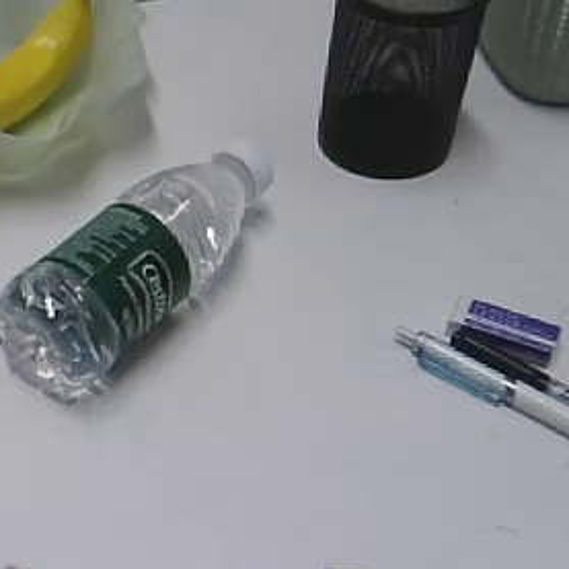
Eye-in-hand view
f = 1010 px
<question>After a left-right flip of the image, is the banana to the right or left of the bottle at (153, 251)?</question>
<answer>right</answer>
<question>To bring the bottle at (153, 251) to the middle of the view, should the viewport pan right or left?</question>
<answer>left</answer>
<question>Where should a robot be, right or left of the banana, to pull it away from the side edge of the picture it's nearest?</question>
<answer>right</answer>
